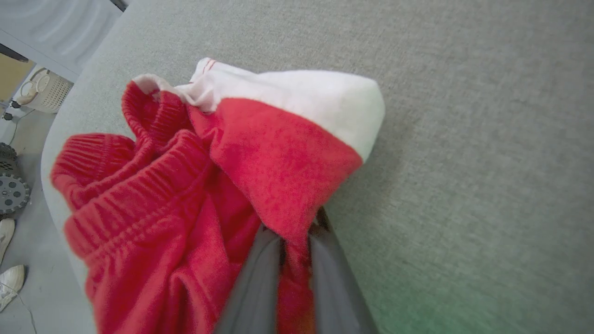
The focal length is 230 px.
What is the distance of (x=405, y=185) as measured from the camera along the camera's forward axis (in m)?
0.096

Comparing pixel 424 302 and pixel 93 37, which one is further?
pixel 93 37

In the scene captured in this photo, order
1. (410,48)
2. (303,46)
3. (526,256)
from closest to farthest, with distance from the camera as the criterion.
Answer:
1. (526,256)
2. (410,48)
3. (303,46)

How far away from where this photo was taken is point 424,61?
0.113m

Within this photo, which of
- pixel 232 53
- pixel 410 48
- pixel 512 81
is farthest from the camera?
pixel 232 53

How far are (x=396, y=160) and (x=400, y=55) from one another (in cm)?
5.9

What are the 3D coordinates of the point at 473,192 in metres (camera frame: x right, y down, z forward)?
(0.069, 0.010, 0.086)

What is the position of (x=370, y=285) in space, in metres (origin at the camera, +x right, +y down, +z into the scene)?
(0.030, 0.048, 0.091)

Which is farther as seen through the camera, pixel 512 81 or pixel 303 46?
pixel 303 46

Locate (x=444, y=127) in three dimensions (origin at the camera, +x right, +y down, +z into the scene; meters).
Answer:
(0.065, -0.017, 0.098)

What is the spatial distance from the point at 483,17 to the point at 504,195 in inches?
3.65

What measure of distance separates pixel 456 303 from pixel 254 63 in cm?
16.7

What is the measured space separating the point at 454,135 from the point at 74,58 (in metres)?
1.698

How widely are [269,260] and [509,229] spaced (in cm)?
8.5

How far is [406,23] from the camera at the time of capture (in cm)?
12.6

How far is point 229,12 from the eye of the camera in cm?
19.9

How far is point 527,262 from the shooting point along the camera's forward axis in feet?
0.242

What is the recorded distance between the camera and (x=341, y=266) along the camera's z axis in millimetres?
63

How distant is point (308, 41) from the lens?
147mm

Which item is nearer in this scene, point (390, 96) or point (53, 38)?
point (390, 96)

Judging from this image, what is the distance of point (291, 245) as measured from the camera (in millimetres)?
75

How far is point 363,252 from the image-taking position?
0.095 meters

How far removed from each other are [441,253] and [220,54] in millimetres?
190
